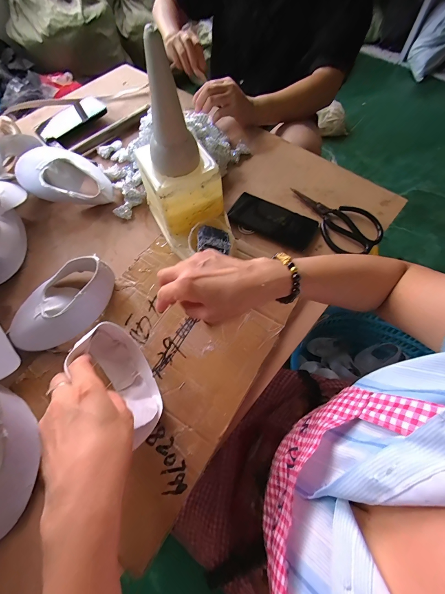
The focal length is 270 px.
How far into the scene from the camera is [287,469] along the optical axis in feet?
0.934

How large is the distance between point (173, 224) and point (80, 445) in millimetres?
319

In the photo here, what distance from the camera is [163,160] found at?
0.366 metres

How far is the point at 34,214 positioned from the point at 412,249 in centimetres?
170.1

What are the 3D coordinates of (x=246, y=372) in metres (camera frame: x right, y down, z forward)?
(0.033, 0.105, 0.370)

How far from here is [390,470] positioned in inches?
6.88

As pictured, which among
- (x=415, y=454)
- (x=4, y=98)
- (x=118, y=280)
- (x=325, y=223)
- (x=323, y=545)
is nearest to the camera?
(x=415, y=454)

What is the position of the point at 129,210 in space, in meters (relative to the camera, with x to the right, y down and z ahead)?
(-0.176, -0.164, 0.503)

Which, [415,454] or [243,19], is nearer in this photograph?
[415,454]

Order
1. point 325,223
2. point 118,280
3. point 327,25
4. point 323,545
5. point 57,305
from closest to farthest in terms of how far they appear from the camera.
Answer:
1. point 323,545
2. point 57,305
3. point 118,280
4. point 325,223
5. point 327,25

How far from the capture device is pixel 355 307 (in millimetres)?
350

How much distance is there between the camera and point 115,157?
1.912 ft

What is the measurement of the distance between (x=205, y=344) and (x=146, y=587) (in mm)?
1042

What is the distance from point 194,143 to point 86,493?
39.9cm

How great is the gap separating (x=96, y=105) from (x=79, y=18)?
164.8 cm

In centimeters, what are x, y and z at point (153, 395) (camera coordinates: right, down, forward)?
(-9.3, 13.1, 35.4)

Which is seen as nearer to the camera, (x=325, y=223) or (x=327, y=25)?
(x=325, y=223)

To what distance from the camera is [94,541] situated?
0.160 metres

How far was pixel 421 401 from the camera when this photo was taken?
0.202 metres

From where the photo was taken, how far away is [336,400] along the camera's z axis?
0.897ft

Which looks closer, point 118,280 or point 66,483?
point 66,483

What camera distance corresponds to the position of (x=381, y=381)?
0.260 m

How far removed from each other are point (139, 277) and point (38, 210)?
0.913 ft
